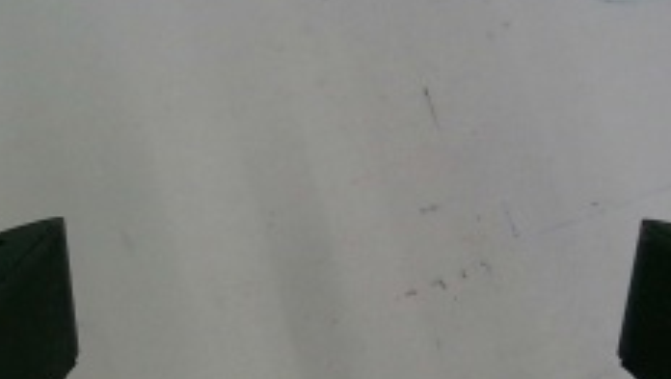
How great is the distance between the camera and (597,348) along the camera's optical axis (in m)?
0.231

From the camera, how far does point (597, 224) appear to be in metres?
0.240

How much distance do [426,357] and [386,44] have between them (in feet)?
0.388

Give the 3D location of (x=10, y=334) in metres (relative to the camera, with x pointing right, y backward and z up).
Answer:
(-0.041, -0.075, -0.018)

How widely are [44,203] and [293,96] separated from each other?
0.101m

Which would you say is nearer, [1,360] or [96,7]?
[1,360]

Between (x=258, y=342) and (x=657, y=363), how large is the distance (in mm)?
151

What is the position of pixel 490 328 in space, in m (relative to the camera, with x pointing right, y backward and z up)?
(0.055, -0.230, -0.050)

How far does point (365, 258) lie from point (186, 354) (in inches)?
2.88

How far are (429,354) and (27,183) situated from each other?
0.160 meters

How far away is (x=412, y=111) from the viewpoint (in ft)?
0.795

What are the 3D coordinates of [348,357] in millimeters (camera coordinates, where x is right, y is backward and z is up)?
(4, -224, -60)

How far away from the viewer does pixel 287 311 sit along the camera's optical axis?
22.5 centimetres

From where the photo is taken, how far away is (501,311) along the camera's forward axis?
0.231 metres

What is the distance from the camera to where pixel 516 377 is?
227 mm

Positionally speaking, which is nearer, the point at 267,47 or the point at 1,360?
the point at 1,360

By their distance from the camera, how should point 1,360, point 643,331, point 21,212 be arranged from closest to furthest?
point 1,360 < point 643,331 < point 21,212

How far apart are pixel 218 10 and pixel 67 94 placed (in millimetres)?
66

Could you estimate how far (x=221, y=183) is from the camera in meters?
0.232

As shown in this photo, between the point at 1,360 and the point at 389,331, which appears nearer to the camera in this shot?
the point at 1,360

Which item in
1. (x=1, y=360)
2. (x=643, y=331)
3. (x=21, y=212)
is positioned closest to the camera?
(x=1, y=360)

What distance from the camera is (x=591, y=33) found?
25.4 centimetres

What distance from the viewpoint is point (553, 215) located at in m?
0.239
